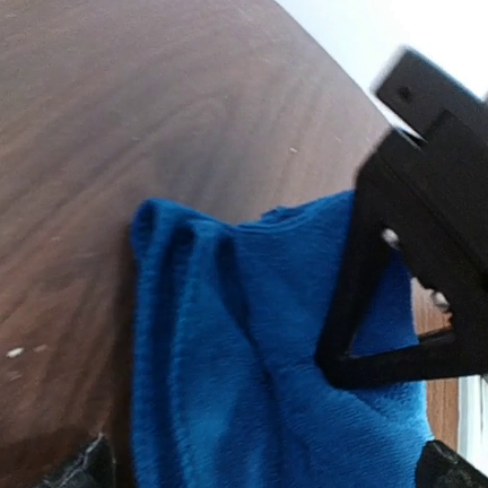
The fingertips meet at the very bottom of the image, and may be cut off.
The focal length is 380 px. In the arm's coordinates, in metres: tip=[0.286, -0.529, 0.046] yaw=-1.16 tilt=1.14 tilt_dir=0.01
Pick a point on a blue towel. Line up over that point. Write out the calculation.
Blue towel: at (245, 442)
Going straight down, the gripper lands at: (215, 469)
Gap right in the image ≈ 0.012 m
Gap up in the image ≈ 0.010 m
Image right, in the arm's axes = (cos(yaw), sin(yaw)) = (cos(-1.16), sin(-1.16)) = (0.399, -0.917)
Image up, in the arm's axes = (-sin(yaw), cos(yaw)) = (0.917, 0.399)
Move = gap right · image right + gap up · image up = 0.012 · (0.399, -0.917) + 0.010 · (0.917, 0.399) = (0.014, -0.007) m
Target = tip + move = (0.286, -0.529) + (0.014, -0.007) = (0.300, -0.536) m
Distance to move = √(0.014² + (-0.007)²) = 0.016 m
Lined up to begin with (within 0.02 m)? 0.016 < 0.02, so yes
